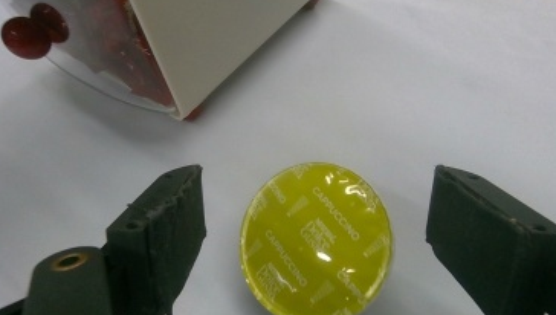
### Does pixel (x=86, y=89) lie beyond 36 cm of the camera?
no

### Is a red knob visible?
yes

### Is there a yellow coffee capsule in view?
yes

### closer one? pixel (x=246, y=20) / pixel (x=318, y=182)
pixel (x=318, y=182)

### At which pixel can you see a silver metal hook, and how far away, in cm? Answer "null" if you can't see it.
null

